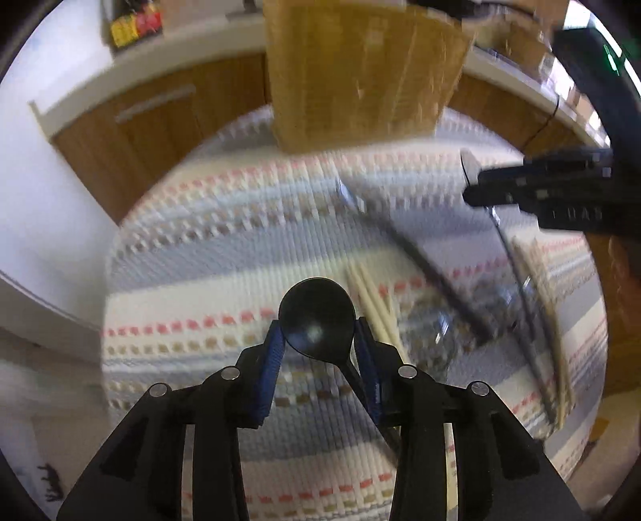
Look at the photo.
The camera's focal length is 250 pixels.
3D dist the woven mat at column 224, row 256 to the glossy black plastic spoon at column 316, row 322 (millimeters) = 87
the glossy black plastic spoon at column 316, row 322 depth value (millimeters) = 114
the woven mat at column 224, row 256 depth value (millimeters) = 162
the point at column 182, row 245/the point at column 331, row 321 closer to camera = point at column 331, row 321
